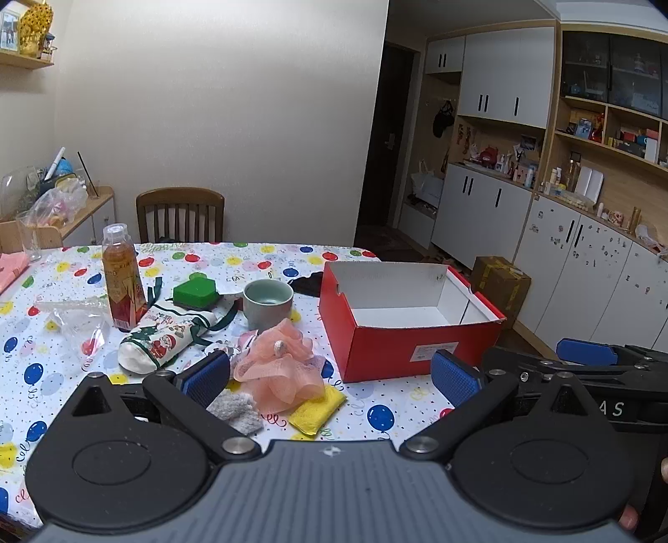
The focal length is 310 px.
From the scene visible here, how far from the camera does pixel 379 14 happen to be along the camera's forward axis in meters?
1.138

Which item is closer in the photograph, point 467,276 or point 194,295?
point 194,295

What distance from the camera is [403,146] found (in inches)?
120.18

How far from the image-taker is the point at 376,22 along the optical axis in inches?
45.60

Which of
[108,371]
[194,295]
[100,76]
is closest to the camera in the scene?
[108,371]

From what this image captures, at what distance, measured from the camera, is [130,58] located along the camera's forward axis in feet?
2.960

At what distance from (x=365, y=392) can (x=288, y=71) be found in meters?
1.355

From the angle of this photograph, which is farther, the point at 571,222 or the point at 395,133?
the point at 395,133

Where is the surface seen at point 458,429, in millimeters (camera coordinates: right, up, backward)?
(29, -35, -61)

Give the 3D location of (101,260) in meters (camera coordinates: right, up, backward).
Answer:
(-0.598, 0.044, -0.653)

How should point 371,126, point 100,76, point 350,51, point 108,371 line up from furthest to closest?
point 371,126 > point 350,51 > point 100,76 > point 108,371

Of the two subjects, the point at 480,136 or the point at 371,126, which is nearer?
the point at 371,126

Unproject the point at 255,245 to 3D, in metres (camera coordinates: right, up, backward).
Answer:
(-0.209, 0.088, -0.845)

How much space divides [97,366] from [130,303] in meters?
0.122

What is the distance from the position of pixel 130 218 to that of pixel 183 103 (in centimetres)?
59.0

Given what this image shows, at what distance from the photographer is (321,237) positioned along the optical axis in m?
1.643

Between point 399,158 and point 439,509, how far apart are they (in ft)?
11.279

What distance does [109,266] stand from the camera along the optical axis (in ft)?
1.322

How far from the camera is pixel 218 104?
3.818 ft

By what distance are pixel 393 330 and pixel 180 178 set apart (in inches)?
49.96

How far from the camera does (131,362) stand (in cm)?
37.0

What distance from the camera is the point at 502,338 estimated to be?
1.821 meters

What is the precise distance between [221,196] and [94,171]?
66.4 centimetres
